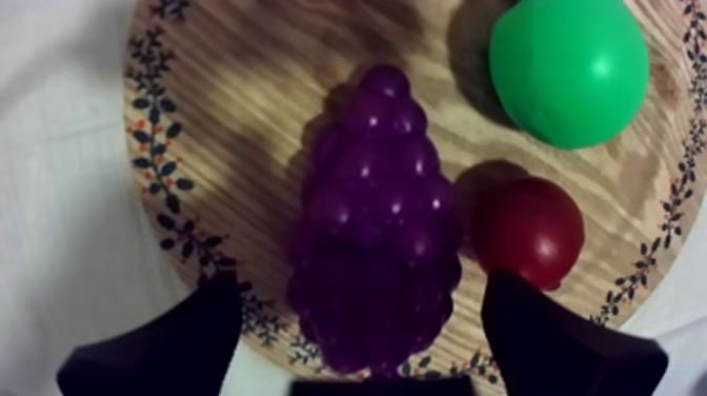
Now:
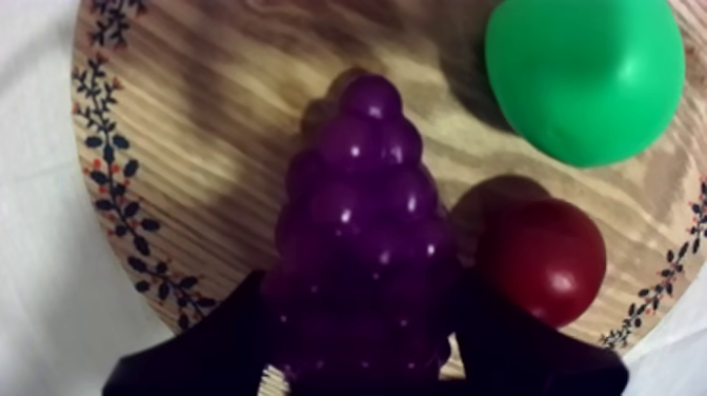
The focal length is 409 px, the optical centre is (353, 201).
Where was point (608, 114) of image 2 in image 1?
[585, 99]
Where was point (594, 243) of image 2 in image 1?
[574, 215]
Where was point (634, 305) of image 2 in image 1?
[612, 293]
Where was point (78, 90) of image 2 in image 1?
[133, 55]
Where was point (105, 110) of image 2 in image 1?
[157, 75]
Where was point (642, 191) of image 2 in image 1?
[617, 187]
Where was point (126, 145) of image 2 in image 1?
[173, 109]
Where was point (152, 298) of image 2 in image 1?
[175, 256]
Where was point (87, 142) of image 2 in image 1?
[135, 103]
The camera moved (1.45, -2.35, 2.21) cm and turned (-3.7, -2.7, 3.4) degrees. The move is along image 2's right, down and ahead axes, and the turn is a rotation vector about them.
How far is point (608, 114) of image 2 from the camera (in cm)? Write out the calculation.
Same point in image 1: (585, 99)
Lens distortion: too large to triangulate
Estimated depth ≈ 8.8 cm
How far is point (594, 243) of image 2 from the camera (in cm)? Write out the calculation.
Same point in image 1: (574, 215)
Lens distortion: too large to triangulate
Estimated depth ≈ 12.0 cm
